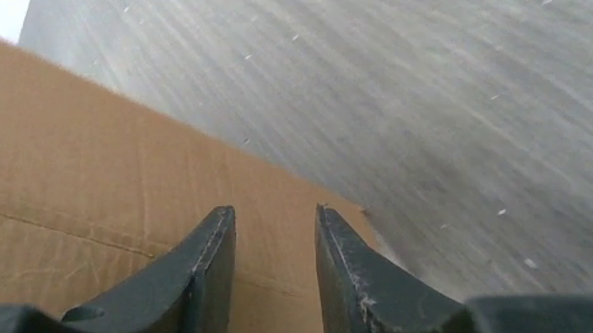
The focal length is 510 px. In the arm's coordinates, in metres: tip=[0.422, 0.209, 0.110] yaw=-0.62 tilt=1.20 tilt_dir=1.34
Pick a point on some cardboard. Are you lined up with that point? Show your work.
Cardboard: at (32, 187)
Going straight down, the gripper lands at: (432, 222)
Gap right in the image ≈ -0.033 m
Gap up in the image ≈ 0.006 m
Image right, in the arm's axes = (cos(yaw), sin(yaw)) = (cos(-0.62), sin(-0.62)) = (0.814, -0.581)
Image up, in the arm's axes = (-sin(yaw), cos(yaw)) = (0.581, 0.814)
Move = gap right × image right + gap up × image up = -0.033 × (0.814, -0.581) + 0.006 × (0.581, 0.814) = (-0.023, 0.024) m
New position = tip + move = (0.422, 0.209) + (-0.023, 0.024) = (0.399, 0.233) m
Length of the move = √((-0.023)² + 0.024²) = 0.033 m
Lined up (within 0.02 m)? 0.033 ≥ 0.02, so no
